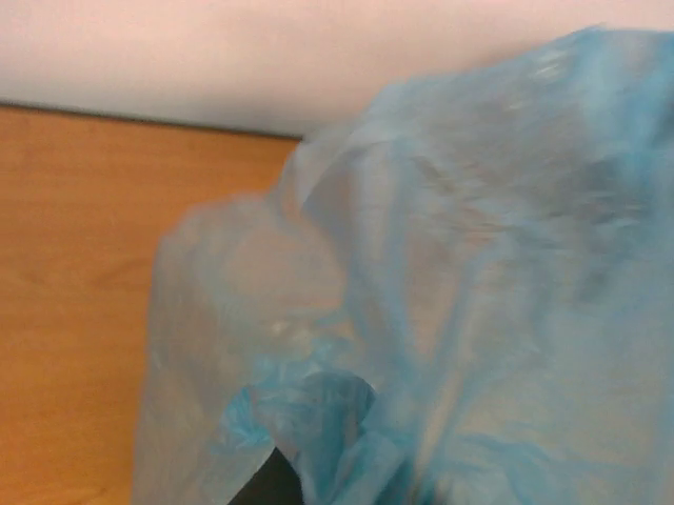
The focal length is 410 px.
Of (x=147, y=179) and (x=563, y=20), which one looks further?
(x=563, y=20)

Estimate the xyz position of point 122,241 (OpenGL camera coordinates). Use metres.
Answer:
(-0.203, 0.012, -0.394)

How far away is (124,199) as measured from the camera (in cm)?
41.9

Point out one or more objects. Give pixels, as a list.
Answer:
- bag (474, 317)

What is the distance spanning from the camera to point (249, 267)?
32.8 cm

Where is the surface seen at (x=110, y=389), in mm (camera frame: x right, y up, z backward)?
(-177, -108, -323)

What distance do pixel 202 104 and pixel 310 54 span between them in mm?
144

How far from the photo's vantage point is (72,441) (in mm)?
296

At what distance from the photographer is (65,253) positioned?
368mm

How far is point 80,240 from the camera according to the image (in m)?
0.379

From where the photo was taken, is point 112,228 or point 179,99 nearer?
point 112,228

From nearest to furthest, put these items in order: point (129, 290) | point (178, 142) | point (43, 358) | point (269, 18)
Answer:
point (43, 358) → point (129, 290) → point (269, 18) → point (178, 142)

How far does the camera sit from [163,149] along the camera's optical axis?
472 millimetres

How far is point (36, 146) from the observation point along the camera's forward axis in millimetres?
417

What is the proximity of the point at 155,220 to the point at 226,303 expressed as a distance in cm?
17.2

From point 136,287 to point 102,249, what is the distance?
51 millimetres

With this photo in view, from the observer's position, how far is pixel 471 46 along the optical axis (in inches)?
20.10

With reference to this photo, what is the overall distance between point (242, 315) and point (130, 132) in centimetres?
30.3
